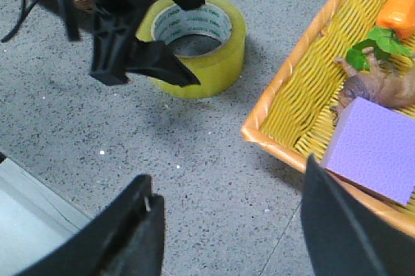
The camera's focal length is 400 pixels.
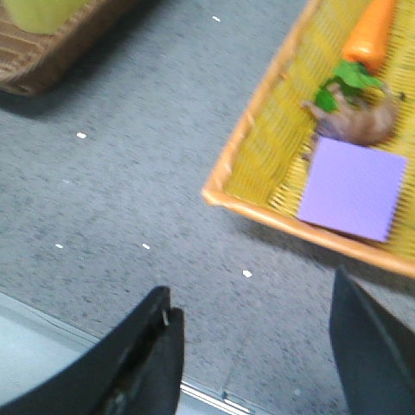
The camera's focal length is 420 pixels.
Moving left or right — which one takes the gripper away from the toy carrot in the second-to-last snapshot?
Left

